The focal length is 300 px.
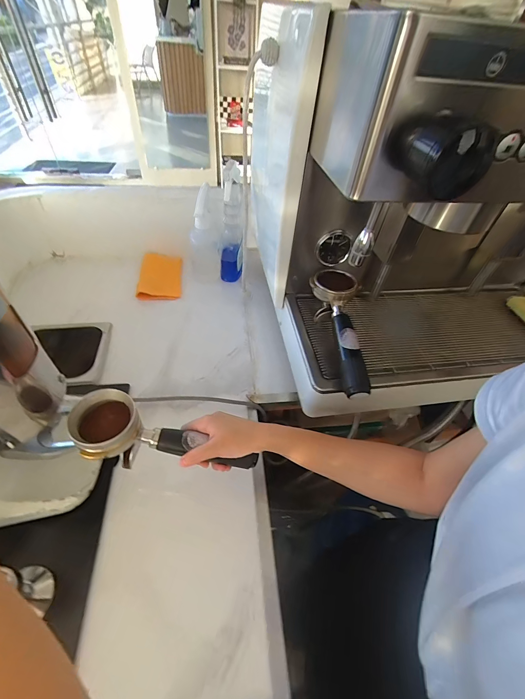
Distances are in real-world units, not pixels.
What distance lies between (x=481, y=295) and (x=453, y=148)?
442 mm

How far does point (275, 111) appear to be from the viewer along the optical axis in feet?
1.55

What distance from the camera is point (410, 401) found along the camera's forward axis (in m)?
0.48

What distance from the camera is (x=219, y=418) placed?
0.38m

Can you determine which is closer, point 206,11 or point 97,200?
point 97,200

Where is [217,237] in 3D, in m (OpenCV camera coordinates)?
(-0.102, -0.251, 0.678)

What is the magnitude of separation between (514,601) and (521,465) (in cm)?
7.6

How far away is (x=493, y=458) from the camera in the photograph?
21.7 cm

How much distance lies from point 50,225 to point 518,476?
2.864 feet

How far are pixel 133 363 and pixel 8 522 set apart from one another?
0.27 metres

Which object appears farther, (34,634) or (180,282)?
(180,282)

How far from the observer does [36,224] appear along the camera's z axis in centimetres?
65.7

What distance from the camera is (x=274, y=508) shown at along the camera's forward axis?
2.481 ft

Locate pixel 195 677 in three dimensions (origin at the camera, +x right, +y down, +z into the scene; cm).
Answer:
(-6.7, 33.2, 30.4)

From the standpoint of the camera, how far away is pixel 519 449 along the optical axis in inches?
7.80

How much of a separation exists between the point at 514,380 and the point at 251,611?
360 millimetres

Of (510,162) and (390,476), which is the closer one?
(510,162)

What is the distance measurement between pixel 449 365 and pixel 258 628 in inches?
16.77

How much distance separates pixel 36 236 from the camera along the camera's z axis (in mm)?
673

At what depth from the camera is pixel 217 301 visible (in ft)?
2.27

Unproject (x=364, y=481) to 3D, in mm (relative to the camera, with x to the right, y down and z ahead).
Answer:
(119, 154, 351)

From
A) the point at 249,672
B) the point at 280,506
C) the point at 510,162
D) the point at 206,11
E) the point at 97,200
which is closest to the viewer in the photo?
the point at 510,162

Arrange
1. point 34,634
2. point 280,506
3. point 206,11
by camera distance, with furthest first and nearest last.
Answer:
point 206,11
point 280,506
point 34,634
